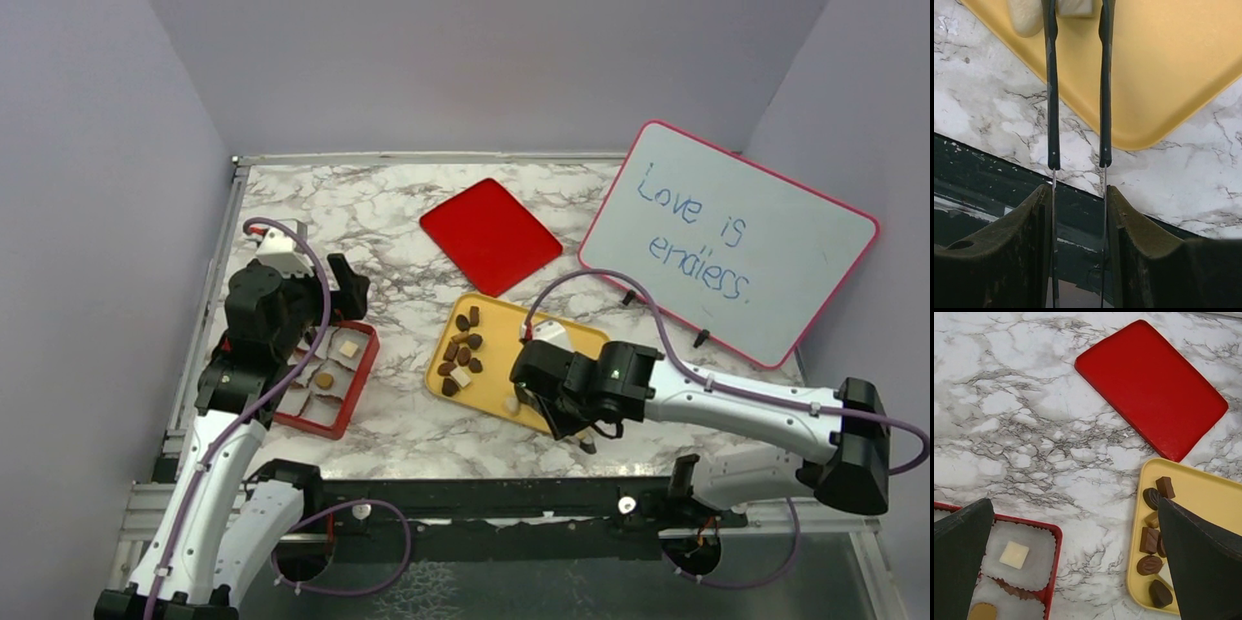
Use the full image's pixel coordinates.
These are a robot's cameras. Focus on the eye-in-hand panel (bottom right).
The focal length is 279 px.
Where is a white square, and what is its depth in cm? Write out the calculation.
Location: (1014, 554)
Endpoints: (1004, 550), (1025, 559)
Apparent size = √((1025 - 1004)² + (559 - 550)²) = 23 px
Physical size ≈ 2.7 cm
Depth = focal length · physical size / apparent size = 279 · 2.7 / 23 = 32.8 cm
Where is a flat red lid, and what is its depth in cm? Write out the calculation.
Location: (1149, 389)
Endpoints: (1104, 339), (1202, 436)
Apparent size = √((1202 - 1104)² + (436 - 339)²) = 138 px
Physical size ≈ 25.2 cm
Depth = focal length · physical size / apparent size = 279 · 25.2 / 138 = 50.9 cm
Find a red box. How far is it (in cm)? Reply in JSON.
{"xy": [1054, 530], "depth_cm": 33.6}
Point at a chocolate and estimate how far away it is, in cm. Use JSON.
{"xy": [1149, 540], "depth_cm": 38.6}
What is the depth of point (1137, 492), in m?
0.412
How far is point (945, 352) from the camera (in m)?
0.422
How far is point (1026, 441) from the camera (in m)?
0.406
